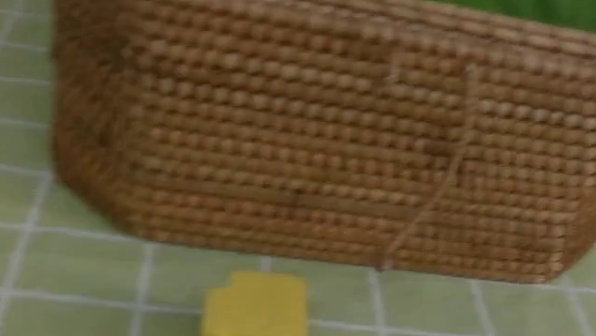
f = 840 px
Range to the surface at 163,327? Answer in cm. 33.3 cm
Range to the surface at 100,84? Answer in cm. 33.4 cm
Range to the surface at 386,43? Answer in cm. 31.6 cm
